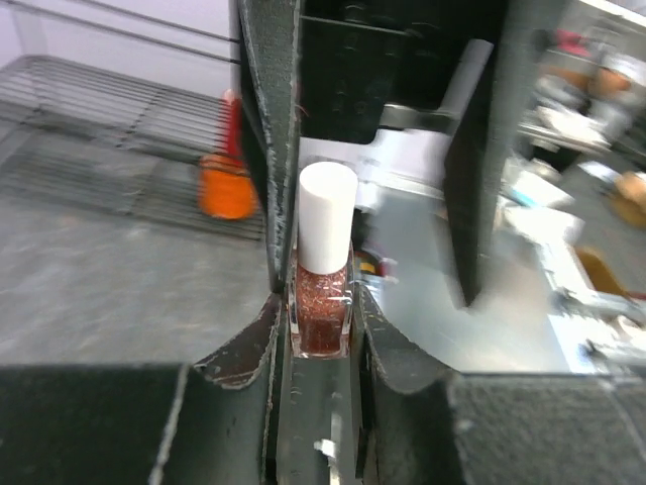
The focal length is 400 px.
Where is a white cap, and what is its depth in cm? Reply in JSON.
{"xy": [328, 184], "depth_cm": 10.3}
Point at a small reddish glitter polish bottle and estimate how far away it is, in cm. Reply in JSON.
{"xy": [319, 285], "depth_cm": 11.9}
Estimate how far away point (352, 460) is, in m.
0.466
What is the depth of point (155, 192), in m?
0.677
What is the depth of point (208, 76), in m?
0.762
